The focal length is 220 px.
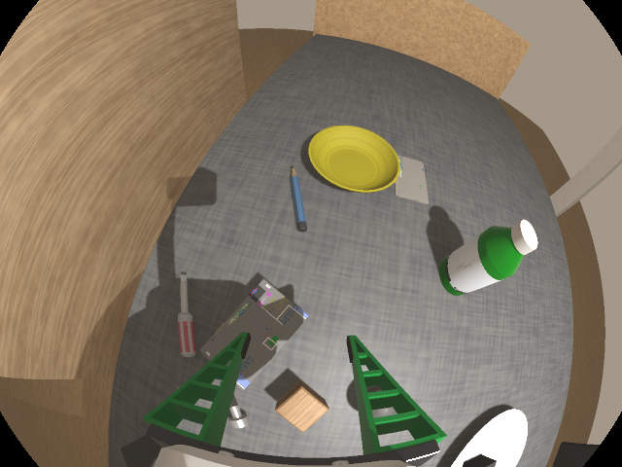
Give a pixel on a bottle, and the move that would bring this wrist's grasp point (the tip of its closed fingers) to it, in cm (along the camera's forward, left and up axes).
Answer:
(487, 258), offset (4.4, -17.5, 3.8)

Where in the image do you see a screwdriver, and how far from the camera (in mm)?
(186, 323), 186 mm

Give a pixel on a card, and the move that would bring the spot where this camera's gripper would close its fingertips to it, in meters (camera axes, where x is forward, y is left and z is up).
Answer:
(411, 181), offset (0.183, -0.158, 0.139)

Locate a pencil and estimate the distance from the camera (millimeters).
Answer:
(298, 202), 261 millimeters

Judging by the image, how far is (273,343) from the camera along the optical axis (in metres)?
0.18

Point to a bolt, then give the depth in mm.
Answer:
[237, 417], 153 mm

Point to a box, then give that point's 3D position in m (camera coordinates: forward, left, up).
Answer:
[263, 326], at (0.188, 0.043, -0.084)

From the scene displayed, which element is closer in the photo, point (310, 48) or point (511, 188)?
point (511, 188)

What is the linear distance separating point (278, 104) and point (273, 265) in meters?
0.30

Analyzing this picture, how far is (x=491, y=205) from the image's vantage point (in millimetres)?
305

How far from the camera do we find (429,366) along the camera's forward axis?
0.20 metres

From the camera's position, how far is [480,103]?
1.666ft

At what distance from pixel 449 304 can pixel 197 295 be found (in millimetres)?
295

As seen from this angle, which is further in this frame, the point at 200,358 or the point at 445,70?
the point at 445,70

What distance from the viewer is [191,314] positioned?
205 millimetres

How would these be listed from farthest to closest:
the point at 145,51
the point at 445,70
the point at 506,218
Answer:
the point at 445,70, the point at 145,51, the point at 506,218

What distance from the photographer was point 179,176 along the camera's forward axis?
2.300 feet

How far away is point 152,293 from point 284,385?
0.18 m

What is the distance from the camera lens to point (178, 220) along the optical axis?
9.87 inches

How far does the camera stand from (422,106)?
16.36 inches

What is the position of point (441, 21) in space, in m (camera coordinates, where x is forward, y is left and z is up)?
(0.433, -0.464, 0.750)

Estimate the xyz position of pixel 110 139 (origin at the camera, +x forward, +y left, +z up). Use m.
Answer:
(0.353, 0.491, 0.230)

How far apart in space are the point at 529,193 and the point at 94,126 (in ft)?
3.35
